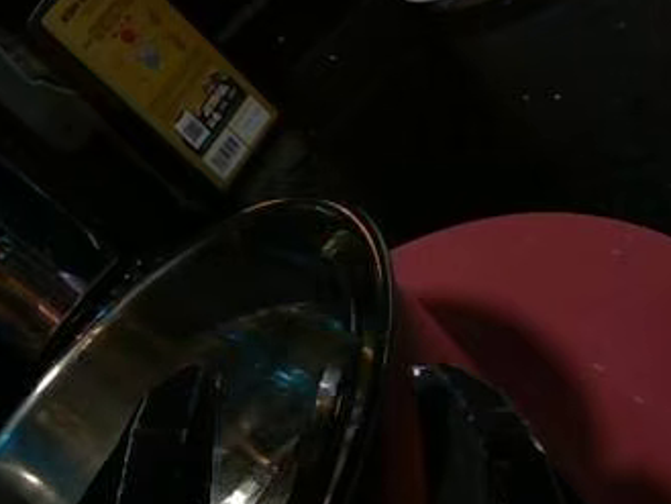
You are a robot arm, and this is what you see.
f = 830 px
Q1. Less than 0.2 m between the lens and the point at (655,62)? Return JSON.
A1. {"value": false}

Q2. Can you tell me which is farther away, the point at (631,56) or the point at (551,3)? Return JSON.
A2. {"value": "point at (551,3)"}

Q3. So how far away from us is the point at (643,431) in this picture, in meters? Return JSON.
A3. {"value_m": 0.158}

